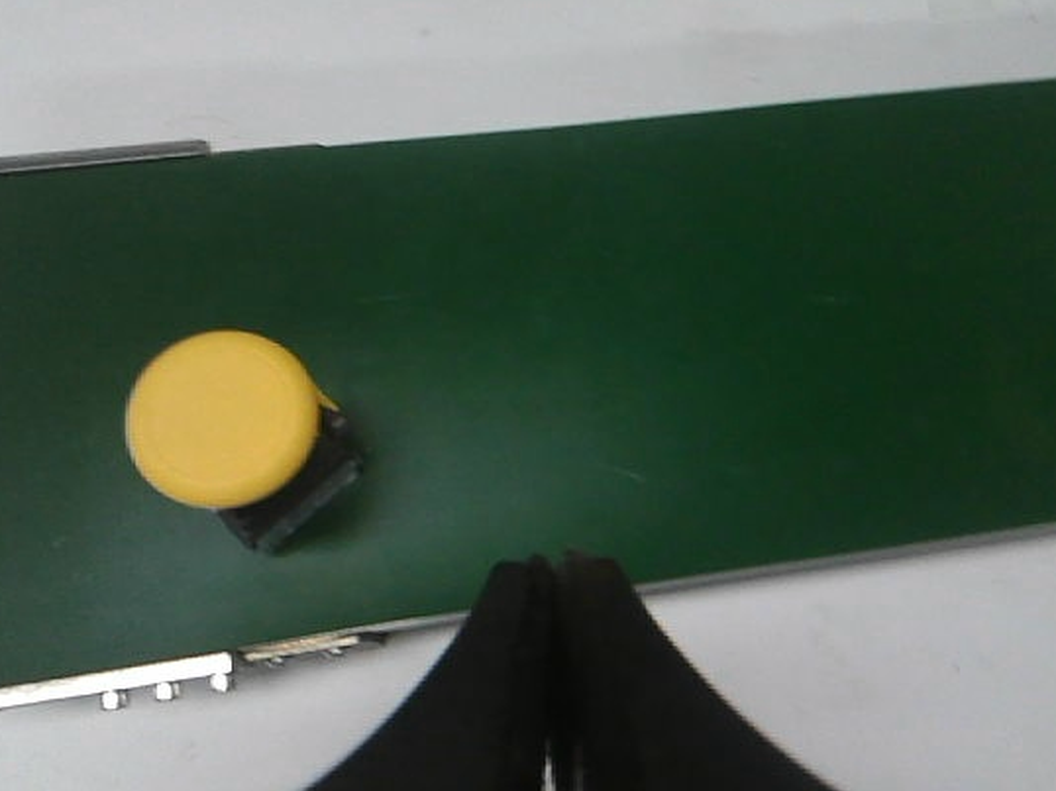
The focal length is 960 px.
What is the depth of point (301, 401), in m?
0.228
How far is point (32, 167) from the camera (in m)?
0.287
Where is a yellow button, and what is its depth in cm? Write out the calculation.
Location: (222, 422)
Edges: (140, 378), (305, 461)
Size in the image = √((305 - 140)² + (461 - 378)²) = 185 px
Real size ≈ 4.3 cm
Depth = focal length · real size / size in the image = 960 · 4.3 / 185 = 22.3 cm
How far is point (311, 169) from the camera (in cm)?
29.6
